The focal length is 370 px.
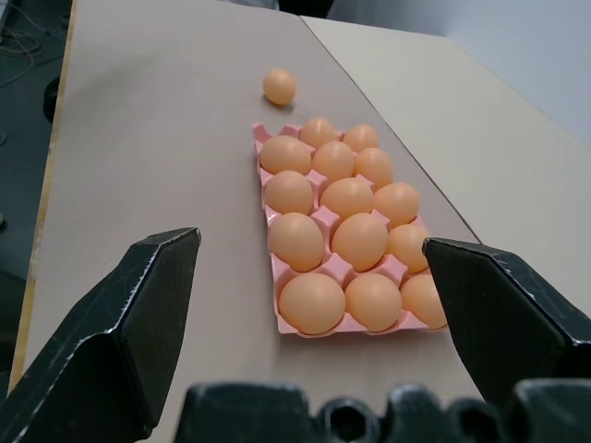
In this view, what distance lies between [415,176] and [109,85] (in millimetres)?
366

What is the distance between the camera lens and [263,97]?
47.3cm

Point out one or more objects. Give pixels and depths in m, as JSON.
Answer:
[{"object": "eggs", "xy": [312, 302], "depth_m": 0.228}]

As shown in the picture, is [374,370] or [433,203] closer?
[374,370]

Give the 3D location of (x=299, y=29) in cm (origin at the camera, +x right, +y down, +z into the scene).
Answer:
(1.5, -36.7, 70.3)

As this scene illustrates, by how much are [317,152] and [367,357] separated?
0.188 m

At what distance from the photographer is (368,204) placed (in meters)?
0.304

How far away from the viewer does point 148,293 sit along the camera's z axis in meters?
0.066

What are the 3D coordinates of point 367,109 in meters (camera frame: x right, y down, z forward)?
(0.107, -0.158, 0.521)

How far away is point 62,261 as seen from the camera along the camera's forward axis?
0.247 meters

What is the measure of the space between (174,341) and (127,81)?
429mm

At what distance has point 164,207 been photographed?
0.304 meters

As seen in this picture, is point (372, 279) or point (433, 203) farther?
point (433, 203)

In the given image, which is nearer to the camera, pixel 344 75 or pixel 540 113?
pixel 344 75

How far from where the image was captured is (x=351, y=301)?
24.4 cm

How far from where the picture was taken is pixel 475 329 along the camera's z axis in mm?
79

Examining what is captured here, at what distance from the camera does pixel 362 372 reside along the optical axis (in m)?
0.246

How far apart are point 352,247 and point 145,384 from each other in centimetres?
22.1
